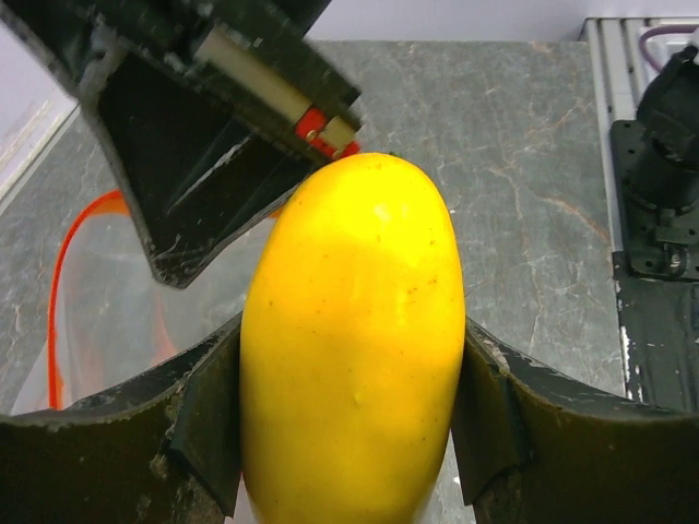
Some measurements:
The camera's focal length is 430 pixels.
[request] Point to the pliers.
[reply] not found
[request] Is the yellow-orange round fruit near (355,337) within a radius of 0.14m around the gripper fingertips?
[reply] yes
